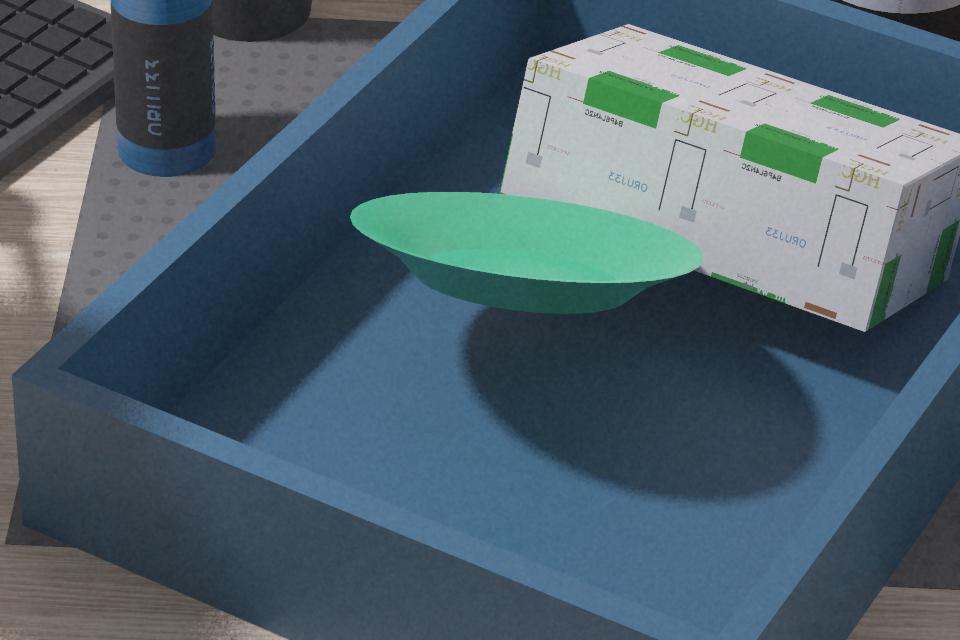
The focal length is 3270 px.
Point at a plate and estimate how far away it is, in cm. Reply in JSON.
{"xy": [525, 249], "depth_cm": 133.9}
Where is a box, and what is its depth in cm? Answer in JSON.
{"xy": [744, 170], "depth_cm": 132.4}
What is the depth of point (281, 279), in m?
1.37
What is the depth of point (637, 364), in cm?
135.0
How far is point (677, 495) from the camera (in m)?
1.29
